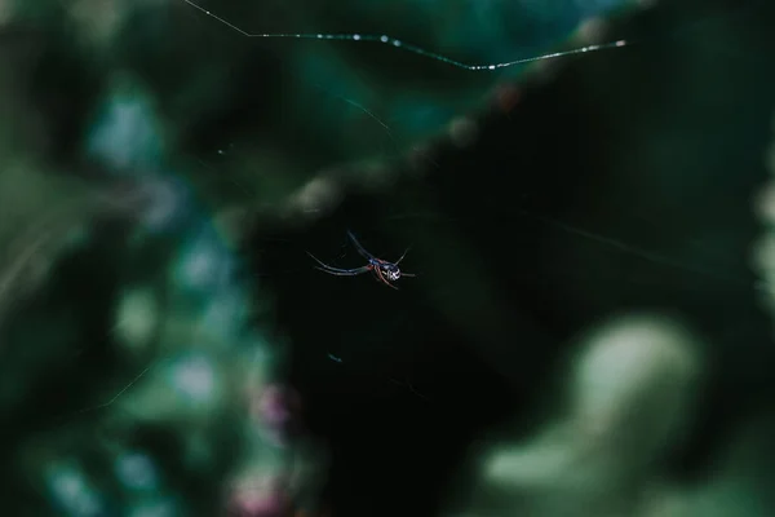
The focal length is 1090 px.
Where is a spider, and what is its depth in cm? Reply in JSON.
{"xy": [372, 266], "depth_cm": 19.0}
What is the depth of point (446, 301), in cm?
19.2
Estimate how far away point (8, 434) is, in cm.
20.0
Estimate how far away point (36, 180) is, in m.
0.201
